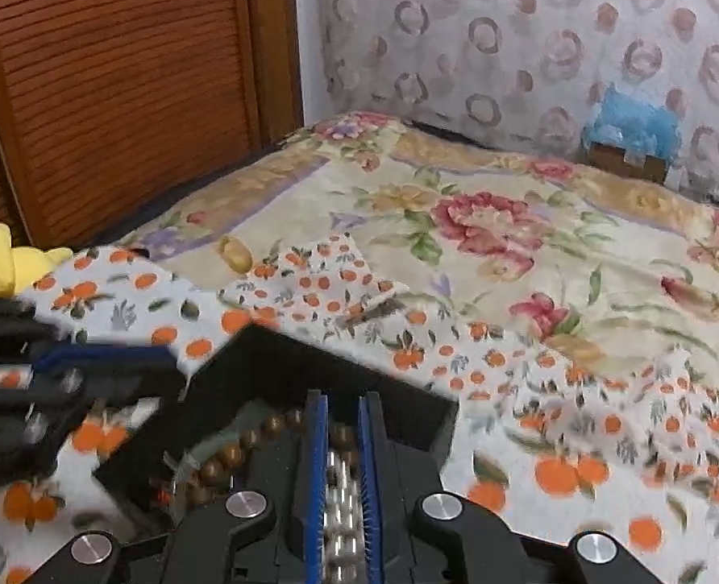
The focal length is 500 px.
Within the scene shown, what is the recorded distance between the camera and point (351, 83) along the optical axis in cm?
217.9

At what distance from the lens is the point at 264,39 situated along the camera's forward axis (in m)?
1.25

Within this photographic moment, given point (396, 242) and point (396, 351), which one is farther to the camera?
point (396, 242)

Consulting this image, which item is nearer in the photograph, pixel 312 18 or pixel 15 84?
pixel 15 84

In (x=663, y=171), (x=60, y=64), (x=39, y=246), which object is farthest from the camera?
(x=663, y=171)

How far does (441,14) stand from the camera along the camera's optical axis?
1792 millimetres

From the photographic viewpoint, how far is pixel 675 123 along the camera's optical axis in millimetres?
1511

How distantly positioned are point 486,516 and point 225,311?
1.051 ft

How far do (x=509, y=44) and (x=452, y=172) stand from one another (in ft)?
2.96

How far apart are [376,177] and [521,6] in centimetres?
107.6

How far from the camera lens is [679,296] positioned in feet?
2.67

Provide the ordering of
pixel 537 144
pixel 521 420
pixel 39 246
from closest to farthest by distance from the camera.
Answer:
pixel 521 420, pixel 39 246, pixel 537 144

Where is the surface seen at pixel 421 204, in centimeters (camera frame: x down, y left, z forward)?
(-19.9, -14.2, 111.2)

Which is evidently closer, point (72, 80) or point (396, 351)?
point (396, 351)

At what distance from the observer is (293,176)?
1.14 metres

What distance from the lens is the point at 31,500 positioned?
237mm

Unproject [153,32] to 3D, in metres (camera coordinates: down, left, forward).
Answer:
(-0.579, 0.455, 0.931)

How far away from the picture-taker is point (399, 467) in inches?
3.66

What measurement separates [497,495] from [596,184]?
3.648 feet

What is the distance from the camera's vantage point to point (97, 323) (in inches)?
14.55

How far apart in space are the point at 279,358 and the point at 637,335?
68.2cm

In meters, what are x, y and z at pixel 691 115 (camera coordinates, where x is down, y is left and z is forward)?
(-0.660, -1.266, 1.488)

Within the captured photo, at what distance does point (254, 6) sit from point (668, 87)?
1.49 m
